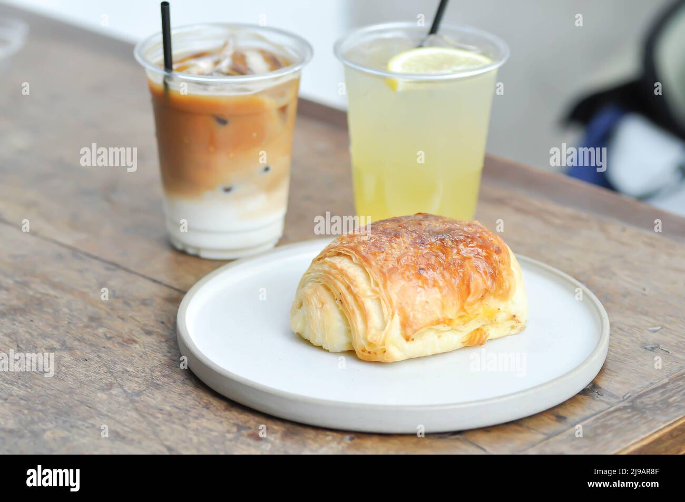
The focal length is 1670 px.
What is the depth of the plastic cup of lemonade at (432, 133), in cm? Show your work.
Edge pixels: (411, 22), (411, 214)
Actual size ~ 10.5 cm
Size in the image = 214 - 22 = 192 px
Depth = focal length * actual size / size in the image = 1670 * 10.5 / 192 = 91.3 cm
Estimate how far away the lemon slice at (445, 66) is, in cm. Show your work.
Edge pixels: (387, 82), (486, 56)
Actual size ~ 5.5 cm
Size in the image = sqrt((486 - 387)**2 + (82 - 56)**2) = 102 px
Depth = focal length * actual size / size in the image = 1670 * 5.5 / 102 = 90.0 cm
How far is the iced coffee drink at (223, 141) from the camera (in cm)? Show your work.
Edge pixels: (223, 23), (223, 260)
Actual size ~ 12.9 cm
Size in the image = 260 - 23 = 237 px
Depth = focal length * actual size / size in the image = 1670 * 12.9 / 237 = 90.9 cm
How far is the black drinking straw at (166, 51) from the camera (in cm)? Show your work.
Edge pixels: (164, 1), (168, 87)
Actual size ~ 4.5 cm
Size in the image = sqrt((168 - 164)**2 + (87 - 1)**2) = 86 px
Depth = focal length * actual size / size in the image = 1670 * 4.5 / 86 = 87.4 cm
